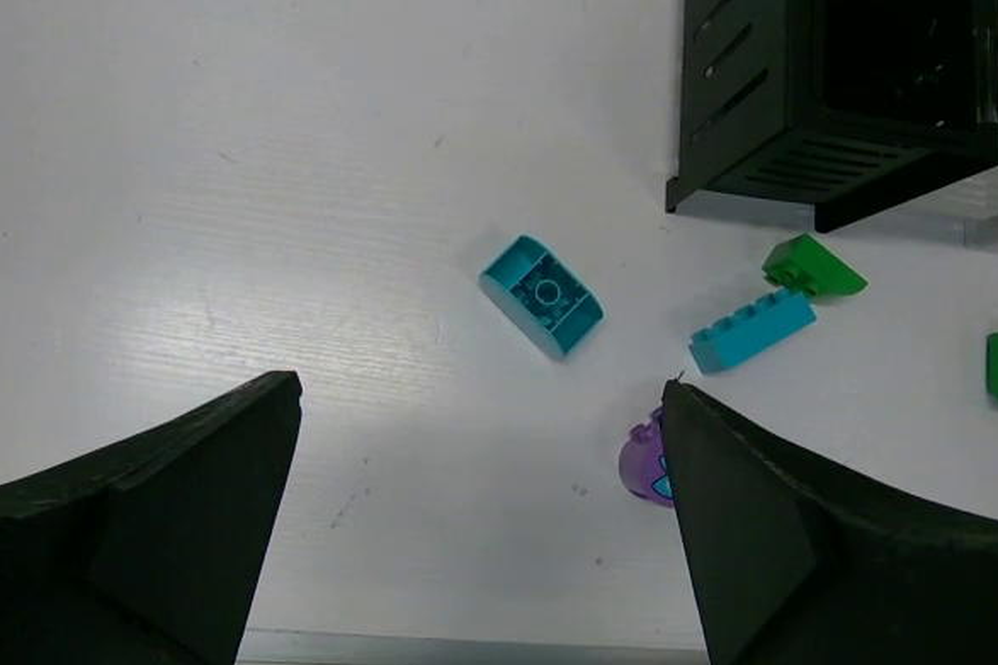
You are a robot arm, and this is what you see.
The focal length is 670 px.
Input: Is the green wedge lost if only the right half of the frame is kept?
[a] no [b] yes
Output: a
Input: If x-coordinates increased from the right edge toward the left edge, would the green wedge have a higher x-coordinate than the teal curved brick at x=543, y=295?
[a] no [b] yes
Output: a
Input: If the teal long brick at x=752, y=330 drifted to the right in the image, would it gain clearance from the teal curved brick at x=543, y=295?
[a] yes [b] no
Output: a
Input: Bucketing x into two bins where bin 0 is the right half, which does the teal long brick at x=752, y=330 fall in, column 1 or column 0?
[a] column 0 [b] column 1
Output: a
